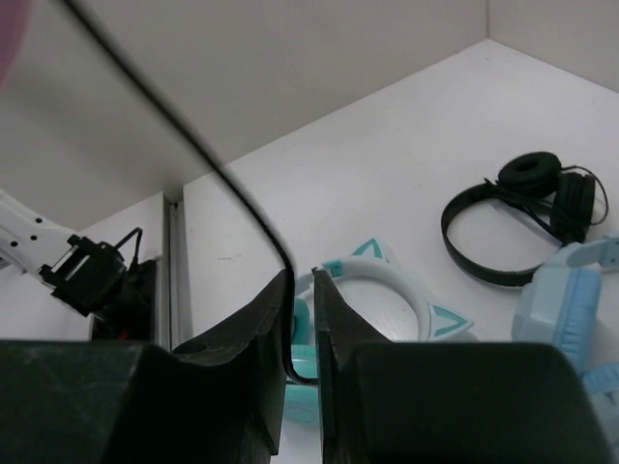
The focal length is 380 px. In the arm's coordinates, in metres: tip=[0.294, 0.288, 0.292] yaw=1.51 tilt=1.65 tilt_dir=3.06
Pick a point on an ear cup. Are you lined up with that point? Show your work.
Ear cup: at (576, 318)
Going straight down, the gripper lands at: (406, 459)
Offset right in the picture: about 0.148 m
Offset up in the picture: about 0.056 m
Picture right, in the arm's axes = (cos(yaw), sin(yaw)) = (cos(1.51), sin(1.51)) = (0.061, 0.998)
Picture up, in the arm's axes = (-sin(yaw), cos(yaw)) = (-0.998, 0.061)
Move = offset right * picture right + offset up * picture up = 0.148 * (0.061, 0.998) + 0.056 * (-0.998, 0.061) = (-0.047, 0.151) m
Target = tip + move = (0.294, 0.288) + (-0.047, 0.151) = (0.247, 0.439) m
Length of the move = sqrt((-0.047)^2 + 0.151^2) = 0.158 m
Lined up (within 0.02 m)? 0.158 >= 0.02, so no
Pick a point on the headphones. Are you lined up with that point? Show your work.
Headphones: at (536, 174)
Going straight down, the gripper lands at: (406, 459)
Offset right in the picture: about 0.199 m
Offset up in the picture: about 0.259 m
Picture right, in the arm's axes = (cos(yaw), sin(yaw)) = (cos(1.51), sin(1.51)) = (0.061, 0.998)
Picture up, in the arm's axes = (-sin(yaw), cos(yaw)) = (-0.998, 0.061)
Move = offset right * picture right + offset up * picture up = 0.199 * (0.061, 0.998) + 0.259 * (-0.998, 0.061) = (-0.246, 0.214) m
Target = tip + move = (0.294, 0.288) + (-0.246, 0.214) = (0.048, 0.502) m
Length of the move = sqrt((-0.246)^2 + 0.214^2) = 0.326 m
Lined up (within 0.02 m)? 0.326 >= 0.02, so no
